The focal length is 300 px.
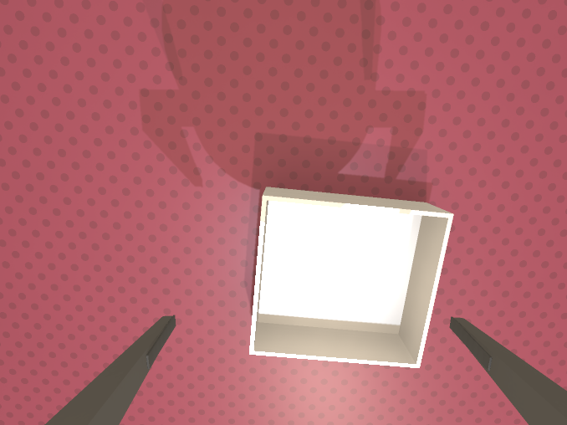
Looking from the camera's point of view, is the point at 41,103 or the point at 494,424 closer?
the point at 41,103

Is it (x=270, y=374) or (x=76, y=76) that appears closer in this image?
(x=76, y=76)

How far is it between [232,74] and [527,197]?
8.32 inches

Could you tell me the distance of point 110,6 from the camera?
176 mm

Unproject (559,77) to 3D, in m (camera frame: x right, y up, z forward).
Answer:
(0.173, 0.084, 0.183)

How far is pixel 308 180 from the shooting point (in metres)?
0.199

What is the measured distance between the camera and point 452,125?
0.625 ft

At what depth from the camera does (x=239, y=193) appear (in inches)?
7.92

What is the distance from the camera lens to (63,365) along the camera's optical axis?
0.231 m

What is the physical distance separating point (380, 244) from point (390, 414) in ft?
0.476

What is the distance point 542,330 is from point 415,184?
0.153m

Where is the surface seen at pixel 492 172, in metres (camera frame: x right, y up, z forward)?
(0.139, 0.026, 0.197)

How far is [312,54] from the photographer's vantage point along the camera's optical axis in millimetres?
181

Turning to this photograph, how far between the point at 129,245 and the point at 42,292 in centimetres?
7.5

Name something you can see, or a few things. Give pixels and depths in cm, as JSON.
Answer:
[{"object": "tray", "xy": [346, 277], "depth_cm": 21.1}]

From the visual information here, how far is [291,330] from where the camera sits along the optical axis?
0.214 metres

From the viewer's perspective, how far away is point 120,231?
20.7 centimetres
